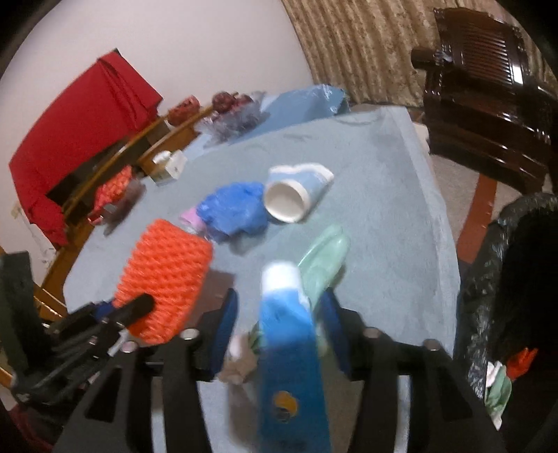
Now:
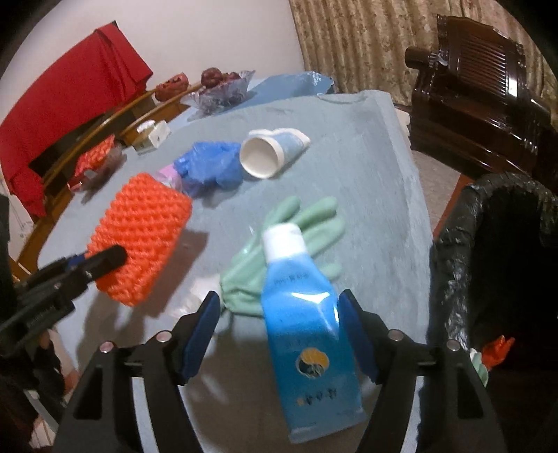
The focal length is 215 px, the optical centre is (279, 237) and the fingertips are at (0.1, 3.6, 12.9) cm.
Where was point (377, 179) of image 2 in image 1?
[405, 220]
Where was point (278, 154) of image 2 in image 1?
[303, 197]
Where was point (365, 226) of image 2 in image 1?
[395, 274]
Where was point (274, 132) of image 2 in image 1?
[296, 170]
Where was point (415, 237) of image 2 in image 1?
[443, 288]
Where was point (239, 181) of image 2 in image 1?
[265, 225]
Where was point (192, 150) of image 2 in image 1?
[214, 196]
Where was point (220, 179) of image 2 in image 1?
[246, 227]
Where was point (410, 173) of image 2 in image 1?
[438, 212]
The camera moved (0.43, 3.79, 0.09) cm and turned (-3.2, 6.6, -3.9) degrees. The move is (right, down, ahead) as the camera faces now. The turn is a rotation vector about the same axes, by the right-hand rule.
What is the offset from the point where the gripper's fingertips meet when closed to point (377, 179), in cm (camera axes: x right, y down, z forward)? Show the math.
In image 1: (405, 220)
Lens distortion: too large to triangulate
Estimated depth ≈ 19.3 cm
Right of the camera ≈ 9.8 cm
Down from the camera ≈ -5.7 cm
Offset = (right, down, depth) - fingertips = (9.8, -5.7, 19.3) - (0.1, 3.6, 12.9) = (9.7, -9.3, 6.4) cm
Between the fingers? no
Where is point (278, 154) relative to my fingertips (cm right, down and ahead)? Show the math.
In image 1: (303, 197)
Lens distortion: too large to triangulate
Estimated depth ≈ 22.2 cm
Right of the camera ≈ -0.1 cm
Down from the camera ≈ -9.1 cm
Offset = (right, down, depth) - fingertips = (-0.1, -9.1, 22.2) - (0.1, 3.6, 12.9) = (-0.2, -12.7, 9.3) cm
Between the fingers? no
